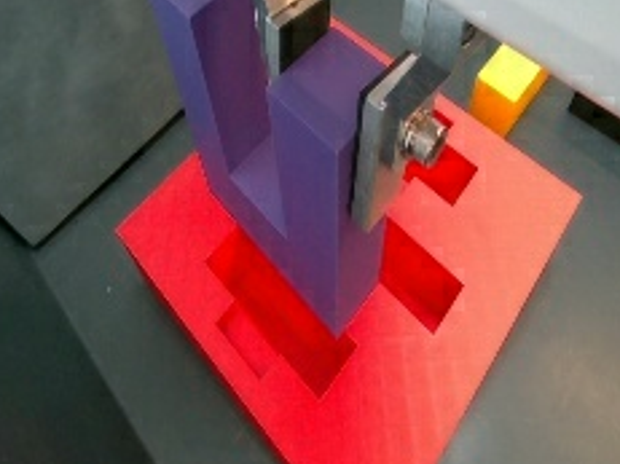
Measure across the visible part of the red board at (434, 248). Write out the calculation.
Real size ≈ 23.6 cm
Edge pixels: (239, 397), (540, 168)
Size in the image = sqrt((540 - 239)^2 + (397 - 168)^2) = 378 px
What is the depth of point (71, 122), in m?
0.36
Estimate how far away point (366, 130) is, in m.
0.12
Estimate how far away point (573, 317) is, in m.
0.31
